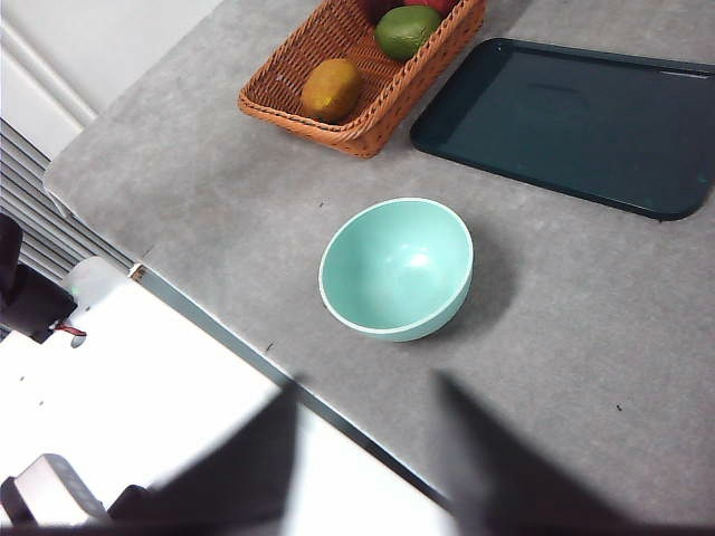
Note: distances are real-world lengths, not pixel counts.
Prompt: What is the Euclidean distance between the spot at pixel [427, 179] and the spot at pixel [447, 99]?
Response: About 10.4 centimeters.

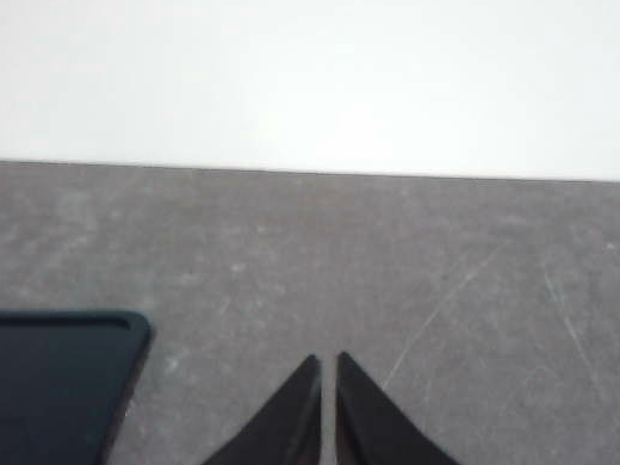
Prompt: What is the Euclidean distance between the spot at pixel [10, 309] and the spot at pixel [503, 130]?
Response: About 59.7 centimeters.

